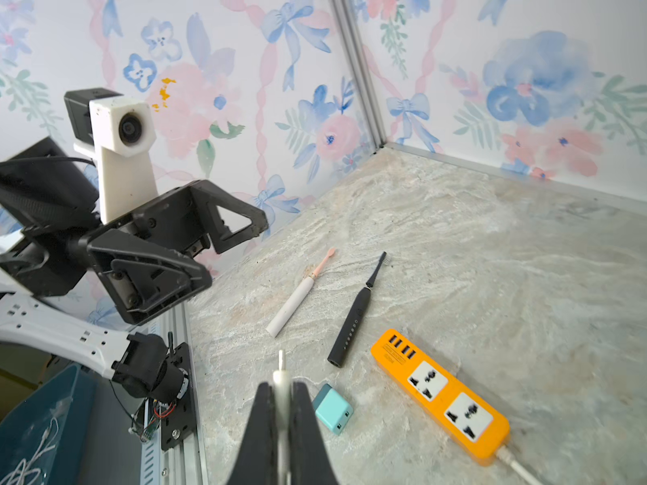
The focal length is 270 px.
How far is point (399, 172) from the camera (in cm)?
68.7
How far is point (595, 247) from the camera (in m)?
0.373
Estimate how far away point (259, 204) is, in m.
0.791
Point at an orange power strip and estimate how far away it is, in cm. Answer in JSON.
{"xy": [474, 423], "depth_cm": 28.9}
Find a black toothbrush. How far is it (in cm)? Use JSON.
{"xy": [336, 357], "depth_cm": 42.2}
